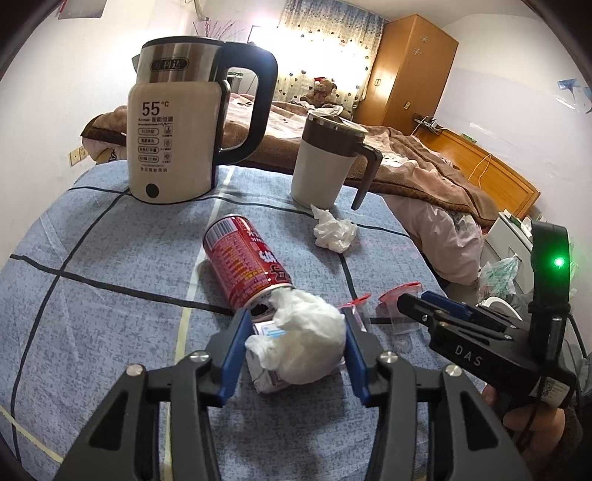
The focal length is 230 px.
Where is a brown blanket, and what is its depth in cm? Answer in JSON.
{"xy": [406, 167], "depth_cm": 80.5}
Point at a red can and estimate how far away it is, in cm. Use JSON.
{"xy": [249, 273], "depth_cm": 15.5}
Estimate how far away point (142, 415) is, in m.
0.046
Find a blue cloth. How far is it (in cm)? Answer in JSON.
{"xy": [134, 264], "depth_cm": 18.0}
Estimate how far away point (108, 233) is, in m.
0.196
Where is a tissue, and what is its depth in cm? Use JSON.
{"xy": [333, 234], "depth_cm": 25.1}
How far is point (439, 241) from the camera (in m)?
0.781
